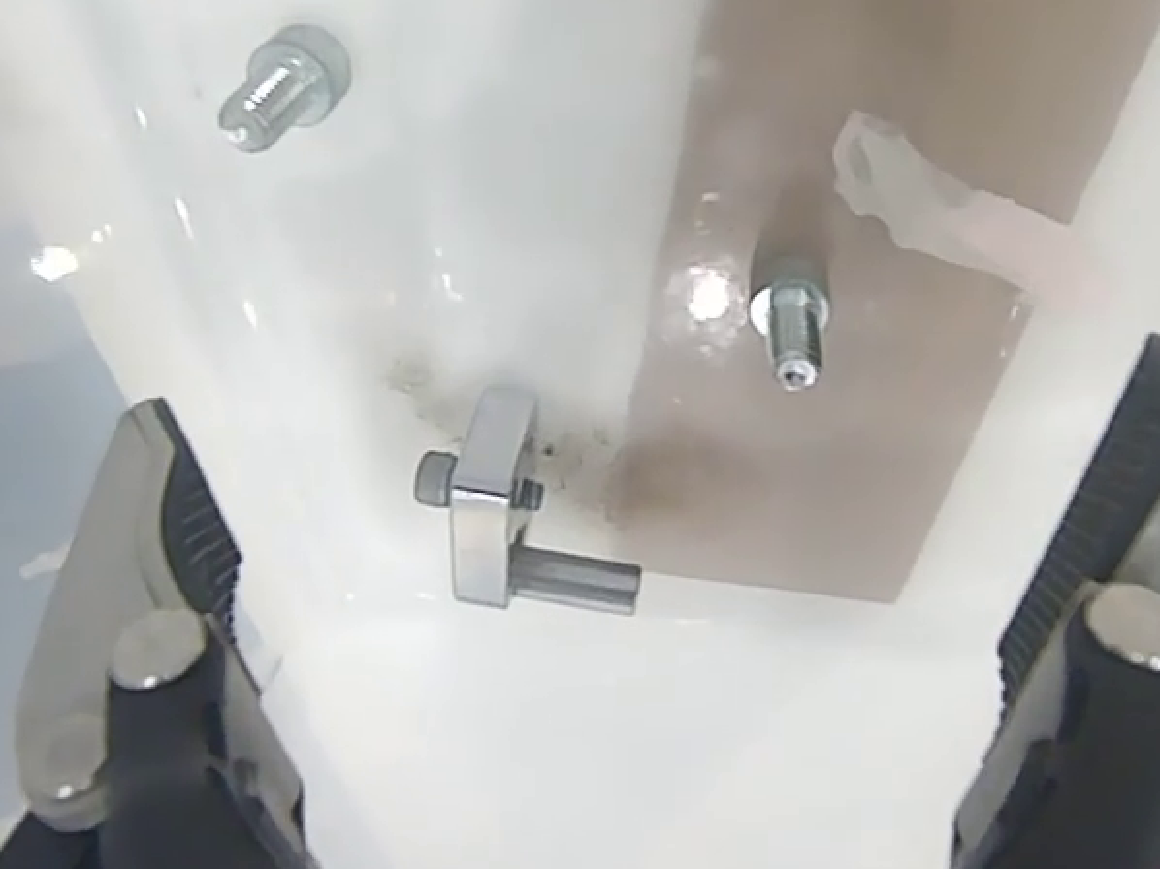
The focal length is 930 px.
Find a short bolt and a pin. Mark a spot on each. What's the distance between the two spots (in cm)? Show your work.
Short bolt: at (286, 88), depth ≈ 12.2 cm
Pin: at (505, 524), depth ≈ 15.7 cm
Offset across the image ≈ 6.9 cm
Depth offset = 15.7 − 12.2 = 3.5 cm
Distance = √(offset across the image² + depth offset²) = √(6.9² + 3.5²) = 7.7 cm
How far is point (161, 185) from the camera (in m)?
0.15
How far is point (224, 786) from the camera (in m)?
0.07
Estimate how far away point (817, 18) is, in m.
0.12
